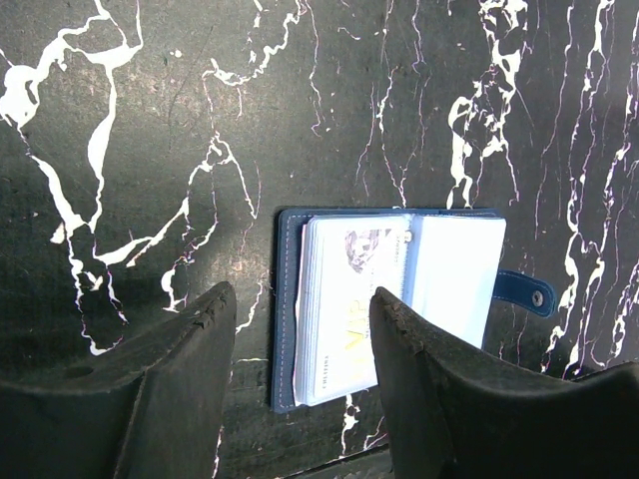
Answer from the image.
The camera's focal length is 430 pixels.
Looking through the camera, the spot at pixel (107, 319) is about 17.1 centimeters away.
The camera is separated from the spot at pixel (305, 448) by 23.8 centimeters.
The spot at pixel (186, 445) is at a depth of 8.9 centimeters.
The spot at pixel (408, 77) is at a depth of 23.1 centimeters.
The camera is separated from the spot at pixel (362, 71) by 21.5 centimeters.
From where the picture was taken, the spot at pixel (179, 327) is about 10.2 centimeters away.
The spot at pixel (199, 335) lies at roughly 9.9 centimeters from the camera.
The straight-line distance between the spot at pixel (179, 327) and the spot at pixel (408, 77) is 18.6 centimeters.
